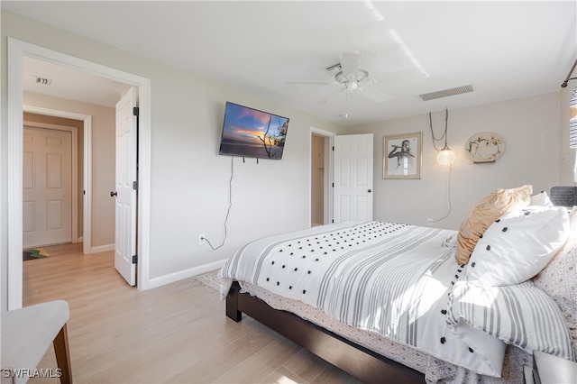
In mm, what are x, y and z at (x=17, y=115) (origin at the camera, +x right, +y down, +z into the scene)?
(-2000, -562, 1897)

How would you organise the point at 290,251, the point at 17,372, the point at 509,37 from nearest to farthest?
1. the point at 17,372
2. the point at 290,251
3. the point at 509,37

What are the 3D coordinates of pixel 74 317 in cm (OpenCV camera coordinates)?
(-170, 100, 204)

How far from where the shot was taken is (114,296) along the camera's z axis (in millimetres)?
2443

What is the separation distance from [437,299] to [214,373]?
1.27m

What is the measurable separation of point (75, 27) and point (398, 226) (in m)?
3.36

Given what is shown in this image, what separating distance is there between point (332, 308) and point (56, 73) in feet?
12.1

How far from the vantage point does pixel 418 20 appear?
192 cm

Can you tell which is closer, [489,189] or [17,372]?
[17,372]

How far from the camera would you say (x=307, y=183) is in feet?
15.1

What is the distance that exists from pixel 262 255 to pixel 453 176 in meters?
3.76

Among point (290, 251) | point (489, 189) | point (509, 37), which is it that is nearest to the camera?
point (290, 251)

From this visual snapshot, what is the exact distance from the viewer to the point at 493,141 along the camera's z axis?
3775 millimetres

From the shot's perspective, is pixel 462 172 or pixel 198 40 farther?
pixel 462 172

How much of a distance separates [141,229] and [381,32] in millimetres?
2825

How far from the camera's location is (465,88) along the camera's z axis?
3.23 meters

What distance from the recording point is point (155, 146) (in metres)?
2.67

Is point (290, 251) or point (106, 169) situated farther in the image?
point (106, 169)

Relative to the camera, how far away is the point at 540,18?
1.87 metres

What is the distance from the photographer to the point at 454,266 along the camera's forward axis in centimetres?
139

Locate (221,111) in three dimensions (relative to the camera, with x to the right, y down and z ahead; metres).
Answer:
(-0.85, -1.02, 3.25)

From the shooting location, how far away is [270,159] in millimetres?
3816

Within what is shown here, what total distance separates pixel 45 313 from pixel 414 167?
482 centimetres
